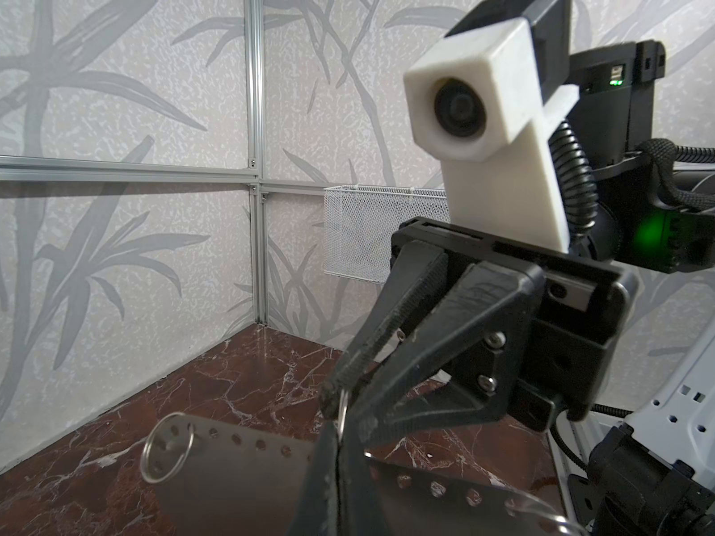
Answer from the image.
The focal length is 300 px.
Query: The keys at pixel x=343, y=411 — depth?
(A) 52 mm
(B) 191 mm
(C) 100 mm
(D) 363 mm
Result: (C) 100 mm
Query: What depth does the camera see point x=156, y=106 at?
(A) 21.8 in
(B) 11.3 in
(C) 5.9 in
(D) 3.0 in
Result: (A) 21.8 in
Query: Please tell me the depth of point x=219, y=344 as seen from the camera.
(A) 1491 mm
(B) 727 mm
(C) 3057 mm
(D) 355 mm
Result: (B) 727 mm
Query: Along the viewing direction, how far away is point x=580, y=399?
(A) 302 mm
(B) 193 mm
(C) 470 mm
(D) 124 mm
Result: (D) 124 mm
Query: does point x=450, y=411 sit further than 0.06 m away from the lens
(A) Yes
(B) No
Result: (A) Yes
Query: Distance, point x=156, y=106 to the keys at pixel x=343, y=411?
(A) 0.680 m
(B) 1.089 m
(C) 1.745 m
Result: (A) 0.680 m
